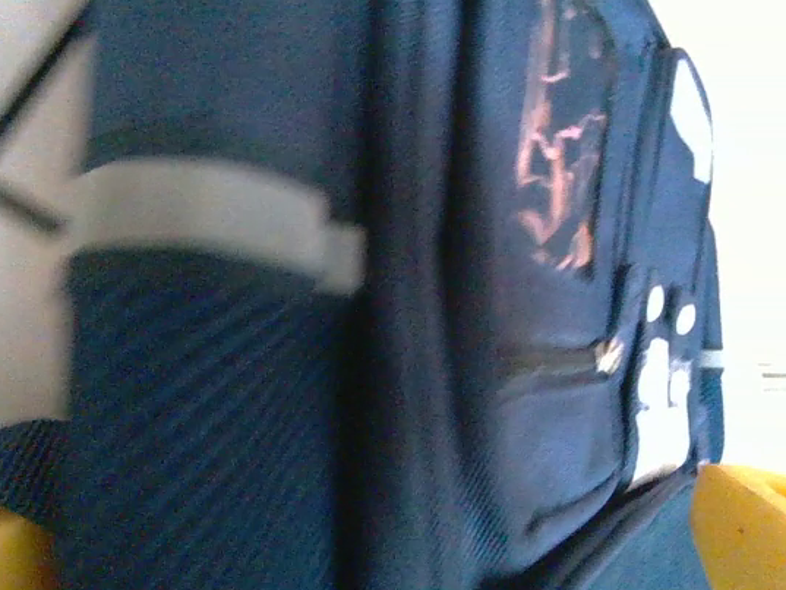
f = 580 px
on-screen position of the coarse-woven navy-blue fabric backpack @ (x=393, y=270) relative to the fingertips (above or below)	above
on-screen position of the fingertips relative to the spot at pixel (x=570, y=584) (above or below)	above
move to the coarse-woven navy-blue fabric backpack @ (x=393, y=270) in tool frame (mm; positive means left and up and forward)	3, 23, 36
